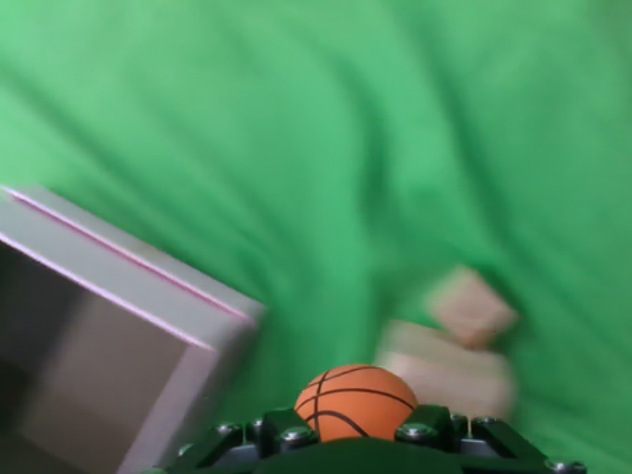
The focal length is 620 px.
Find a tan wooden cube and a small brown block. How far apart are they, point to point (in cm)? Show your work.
Tan wooden cube: at (460, 379), depth ≈ 30.6 cm
Small brown block: at (466, 305), depth ≈ 33.1 cm
Gap across the image ≈ 3.4 cm
Depth gap = 33.1 − 30.6 = 2.5 cm
Distance = √(gap across the image² + depth gap²) = √(3.4² + 2.5²) = 4.2 cm
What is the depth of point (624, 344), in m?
0.354
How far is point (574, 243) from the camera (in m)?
0.348
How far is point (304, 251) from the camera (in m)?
0.360
